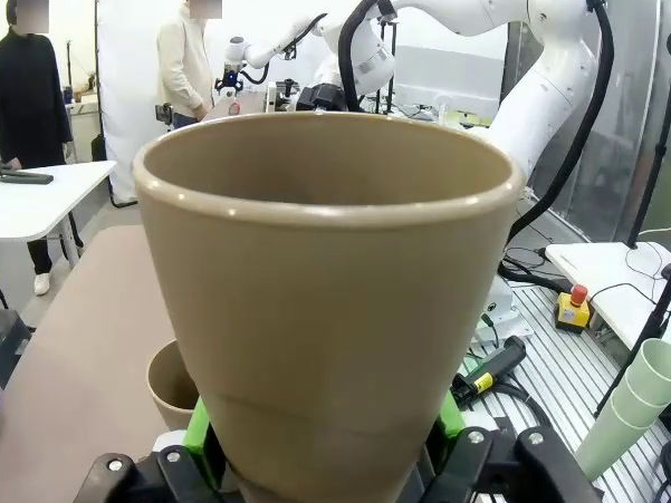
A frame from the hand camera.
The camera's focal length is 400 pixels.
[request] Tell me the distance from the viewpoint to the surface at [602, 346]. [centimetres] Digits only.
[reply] 76.7
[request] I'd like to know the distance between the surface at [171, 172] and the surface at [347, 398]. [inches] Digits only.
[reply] 2.3
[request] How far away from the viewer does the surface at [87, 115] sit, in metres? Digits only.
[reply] 2.911
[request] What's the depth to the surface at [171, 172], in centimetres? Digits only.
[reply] 8.2
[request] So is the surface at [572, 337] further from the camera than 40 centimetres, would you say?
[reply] Yes
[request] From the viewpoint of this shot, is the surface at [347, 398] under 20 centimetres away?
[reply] Yes
